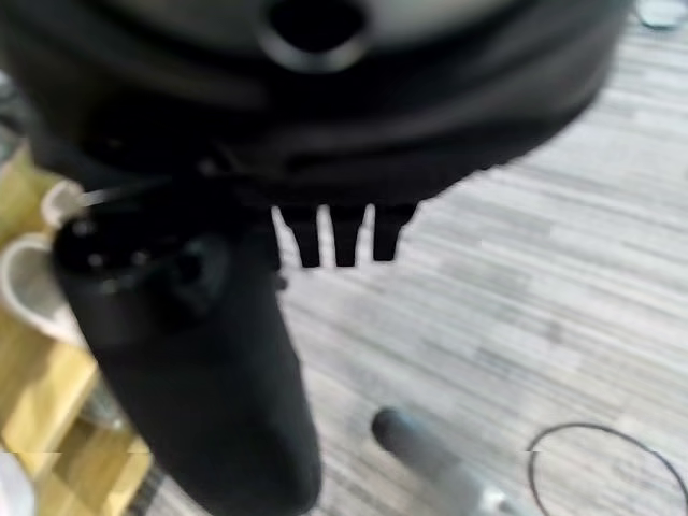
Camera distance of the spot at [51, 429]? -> ~37cm
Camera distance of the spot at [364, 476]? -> ~52cm
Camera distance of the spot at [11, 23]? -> ~4cm
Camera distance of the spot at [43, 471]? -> ~36cm
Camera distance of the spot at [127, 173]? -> ~6cm
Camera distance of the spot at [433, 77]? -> ~5cm
